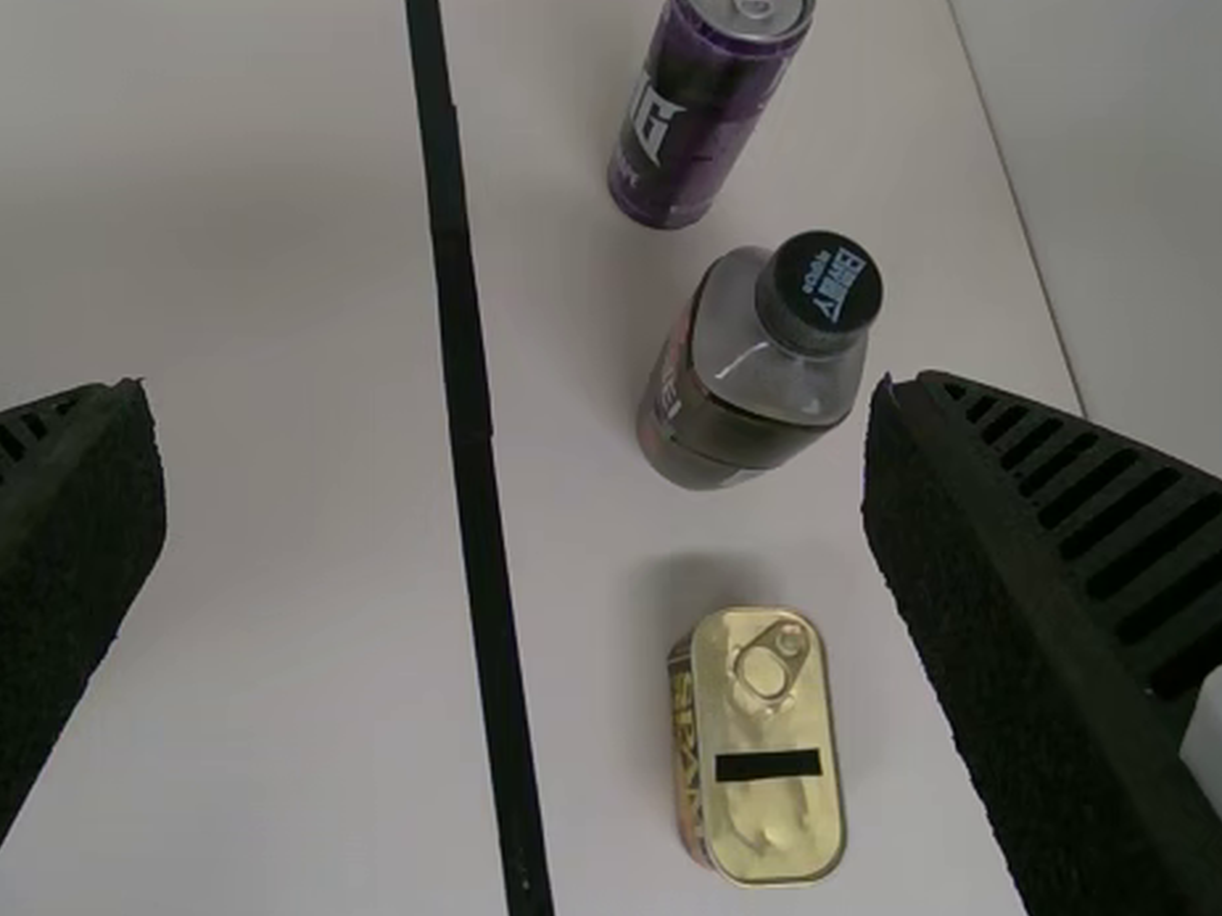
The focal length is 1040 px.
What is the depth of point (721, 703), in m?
0.403
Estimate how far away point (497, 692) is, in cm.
43.4
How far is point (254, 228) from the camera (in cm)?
49.5
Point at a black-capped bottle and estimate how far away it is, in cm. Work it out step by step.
Location: (758, 365)
Edge pixels: (680, 319), (852, 405)
Apparent size = sqrt((852 - 680)**2 + (405 - 319)**2) = 192 px
Physical size ~ 7.0 cm
Distance = focal length * physical size / apparent size = 1040 * 7.0 / 192 = 37.9 cm
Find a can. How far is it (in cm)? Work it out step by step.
Location: (735, 17)
Edge pixels: (647, 60), (767, 101)
Apparent size = sqrt((767 - 647)**2 + (101 - 60)**2) = 127 px
Physical size ~ 5.3 cm
Distance = focal length * physical size / apparent size = 1040 * 5.3 / 127 = 43.4 cm
